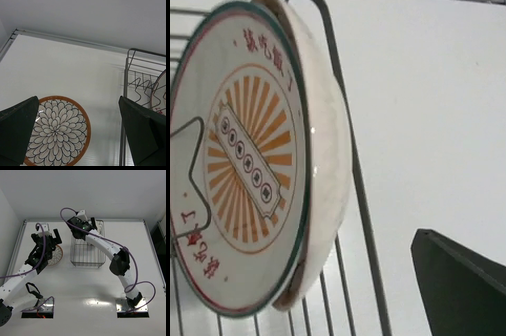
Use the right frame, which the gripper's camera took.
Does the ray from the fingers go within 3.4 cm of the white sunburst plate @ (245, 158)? Nope.
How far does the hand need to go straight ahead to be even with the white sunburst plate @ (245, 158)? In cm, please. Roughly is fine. 11 cm.
